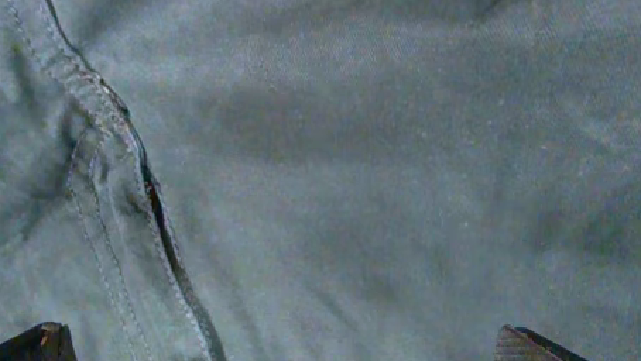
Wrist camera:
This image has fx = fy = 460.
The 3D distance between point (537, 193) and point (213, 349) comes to 5 inches.
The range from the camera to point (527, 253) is 6 inches.
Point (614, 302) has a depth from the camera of 6 inches.
